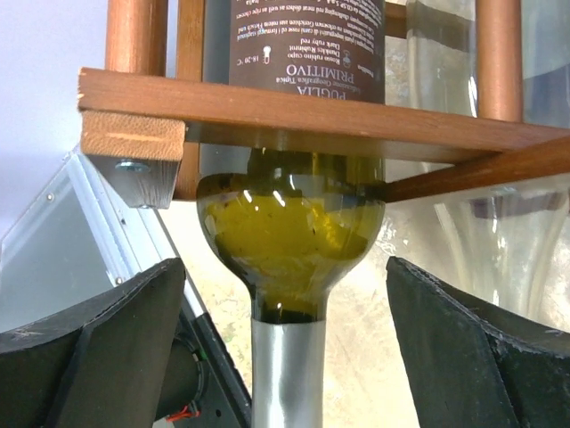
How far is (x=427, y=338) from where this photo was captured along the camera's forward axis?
107 millimetres

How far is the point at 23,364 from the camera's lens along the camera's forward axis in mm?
56

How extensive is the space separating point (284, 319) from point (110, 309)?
66mm

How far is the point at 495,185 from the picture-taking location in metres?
0.109

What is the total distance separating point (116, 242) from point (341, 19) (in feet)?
1.218

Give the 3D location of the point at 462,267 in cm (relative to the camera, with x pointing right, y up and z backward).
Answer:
(9.0, -2.7, -19.5)

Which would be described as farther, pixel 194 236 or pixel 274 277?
pixel 194 236

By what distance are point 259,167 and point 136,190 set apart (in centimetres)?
4.0

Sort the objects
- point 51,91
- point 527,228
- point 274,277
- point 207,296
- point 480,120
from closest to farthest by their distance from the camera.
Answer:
point 480,120
point 274,277
point 527,228
point 207,296
point 51,91

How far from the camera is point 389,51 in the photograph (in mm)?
293

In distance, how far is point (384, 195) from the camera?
0.149 metres

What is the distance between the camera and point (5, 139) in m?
0.409

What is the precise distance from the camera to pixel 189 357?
0.335 m

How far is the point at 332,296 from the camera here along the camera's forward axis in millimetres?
305

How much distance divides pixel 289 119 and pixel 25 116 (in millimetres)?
420

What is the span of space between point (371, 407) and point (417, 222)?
141 mm

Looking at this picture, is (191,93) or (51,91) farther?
(51,91)

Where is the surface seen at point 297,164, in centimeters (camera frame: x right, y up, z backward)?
(0.4, 1.6, -12.5)

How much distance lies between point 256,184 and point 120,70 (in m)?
0.055

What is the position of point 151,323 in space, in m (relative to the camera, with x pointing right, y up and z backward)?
(-0.039, -0.032, -0.111)

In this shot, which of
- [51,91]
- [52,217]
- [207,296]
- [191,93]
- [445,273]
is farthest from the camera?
[52,217]

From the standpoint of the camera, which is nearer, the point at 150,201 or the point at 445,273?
the point at 150,201

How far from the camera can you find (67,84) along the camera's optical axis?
15.46 inches
